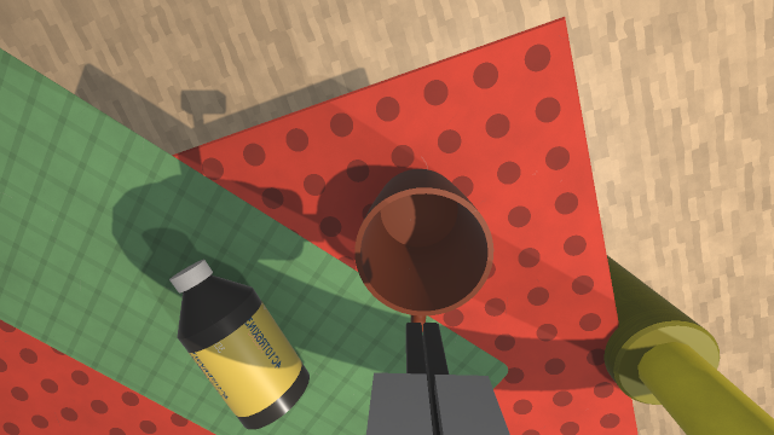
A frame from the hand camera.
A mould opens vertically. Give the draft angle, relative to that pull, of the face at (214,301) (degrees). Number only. 34
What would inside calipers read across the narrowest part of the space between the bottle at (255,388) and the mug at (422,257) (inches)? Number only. 4.7
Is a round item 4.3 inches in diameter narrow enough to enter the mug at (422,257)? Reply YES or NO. NO.
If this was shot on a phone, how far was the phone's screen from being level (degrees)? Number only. 17
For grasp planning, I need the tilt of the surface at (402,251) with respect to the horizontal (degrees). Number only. 86
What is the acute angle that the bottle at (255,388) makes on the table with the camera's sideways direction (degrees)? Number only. 63
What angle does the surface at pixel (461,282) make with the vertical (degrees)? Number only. 2
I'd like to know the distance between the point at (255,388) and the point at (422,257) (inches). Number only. 6.8
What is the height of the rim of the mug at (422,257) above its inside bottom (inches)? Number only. 3.8
